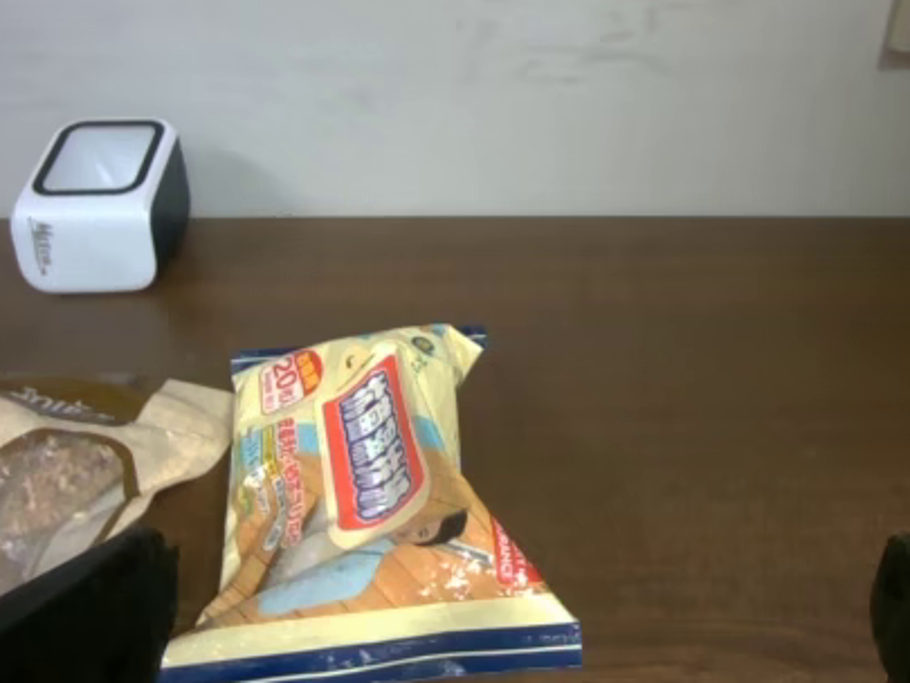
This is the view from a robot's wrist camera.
[INFO] end-effector offset to the bag seen at (380, 585): Left by 4.6cm / down by 11.0cm / forward by 10.3cm.
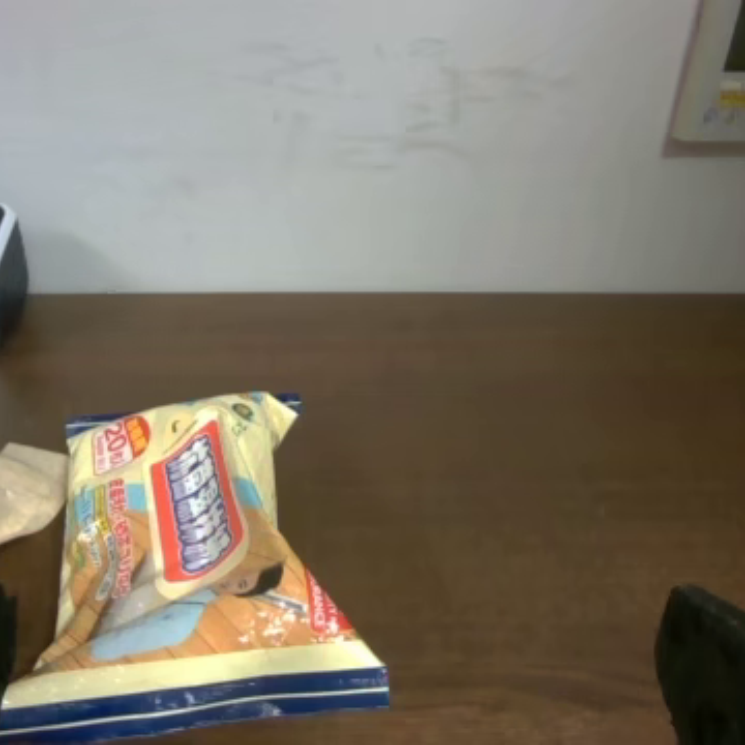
[INFO] end-effector offset to the bag seen at (203, 640): Left by 4.6cm / down by 11.1cm / forward by 10.1cm.
